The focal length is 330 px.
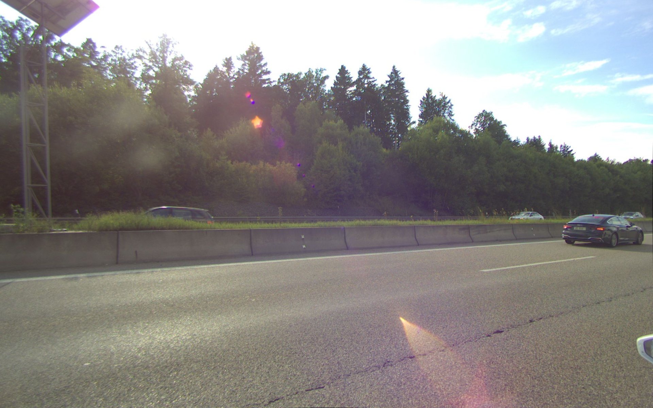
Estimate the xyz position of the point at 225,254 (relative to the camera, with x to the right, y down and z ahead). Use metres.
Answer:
(-3.04, 1.37, 9.88)

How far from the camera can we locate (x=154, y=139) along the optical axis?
90.8 feet

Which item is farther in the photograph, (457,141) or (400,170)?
(457,141)

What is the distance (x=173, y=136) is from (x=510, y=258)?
94.1 ft

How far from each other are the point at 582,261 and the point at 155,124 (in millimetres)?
30573

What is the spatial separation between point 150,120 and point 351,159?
906 inches

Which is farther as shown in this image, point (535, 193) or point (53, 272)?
point (535, 193)

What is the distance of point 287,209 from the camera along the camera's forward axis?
119 ft

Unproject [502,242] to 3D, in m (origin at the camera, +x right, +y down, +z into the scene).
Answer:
(7.55, 1.51, 14.57)

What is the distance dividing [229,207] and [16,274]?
26614mm

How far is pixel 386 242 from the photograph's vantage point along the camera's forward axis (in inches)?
512

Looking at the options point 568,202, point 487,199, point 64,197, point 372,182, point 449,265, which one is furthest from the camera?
point 568,202

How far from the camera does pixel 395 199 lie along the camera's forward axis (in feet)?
152

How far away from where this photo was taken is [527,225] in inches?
727

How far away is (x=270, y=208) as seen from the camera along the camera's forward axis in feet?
115

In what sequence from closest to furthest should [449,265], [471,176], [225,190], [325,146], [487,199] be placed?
[449,265], [225,190], [325,146], [471,176], [487,199]

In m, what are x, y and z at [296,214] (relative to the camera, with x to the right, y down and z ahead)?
(-3.56, 0.79, 36.15)

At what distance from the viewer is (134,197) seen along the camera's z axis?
29.9 metres

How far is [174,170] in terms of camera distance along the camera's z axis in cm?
3136

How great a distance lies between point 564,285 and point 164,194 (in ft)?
99.3

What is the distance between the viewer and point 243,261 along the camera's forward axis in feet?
28.5

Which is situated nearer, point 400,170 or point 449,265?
point 449,265

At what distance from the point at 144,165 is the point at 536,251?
30368 mm
